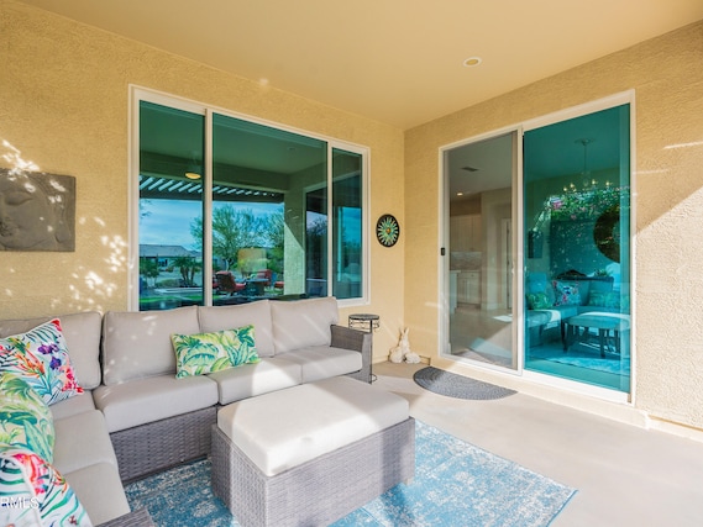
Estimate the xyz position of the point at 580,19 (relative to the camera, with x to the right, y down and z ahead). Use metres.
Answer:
(1.70, -1.82, 2.73)

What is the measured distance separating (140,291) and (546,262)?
382 cm

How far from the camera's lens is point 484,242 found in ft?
13.9

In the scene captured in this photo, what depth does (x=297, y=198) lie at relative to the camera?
413cm

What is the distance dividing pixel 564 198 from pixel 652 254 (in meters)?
0.91

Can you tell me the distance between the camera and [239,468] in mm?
1709

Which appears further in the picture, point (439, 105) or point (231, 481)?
point (439, 105)

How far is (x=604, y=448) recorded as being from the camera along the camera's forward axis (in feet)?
8.50

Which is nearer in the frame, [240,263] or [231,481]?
[231,481]

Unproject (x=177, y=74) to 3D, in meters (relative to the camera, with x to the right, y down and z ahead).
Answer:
(-1.55, -1.68, 3.20)

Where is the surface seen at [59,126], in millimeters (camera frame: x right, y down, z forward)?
(-2165, -1017, 2667)

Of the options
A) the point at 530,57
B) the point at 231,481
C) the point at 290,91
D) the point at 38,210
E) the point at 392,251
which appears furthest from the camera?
the point at 392,251

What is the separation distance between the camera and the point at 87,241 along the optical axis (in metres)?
2.78

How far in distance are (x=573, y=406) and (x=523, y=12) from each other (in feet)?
10.7

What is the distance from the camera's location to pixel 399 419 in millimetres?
2061

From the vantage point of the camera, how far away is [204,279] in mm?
3367

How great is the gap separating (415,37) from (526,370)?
3.33 metres

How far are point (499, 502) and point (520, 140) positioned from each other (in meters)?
3.35

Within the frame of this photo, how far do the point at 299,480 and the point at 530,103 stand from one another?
3.94 metres

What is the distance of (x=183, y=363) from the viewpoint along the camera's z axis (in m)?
2.51

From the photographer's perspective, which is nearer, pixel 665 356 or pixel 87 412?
pixel 87 412

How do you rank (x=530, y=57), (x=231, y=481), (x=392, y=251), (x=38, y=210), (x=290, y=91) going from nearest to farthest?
(x=231, y=481)
(x=38, y=210)
(x=530, y=57)
(x=290, y=91)
(x=392, y=251)

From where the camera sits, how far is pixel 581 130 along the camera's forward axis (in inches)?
137
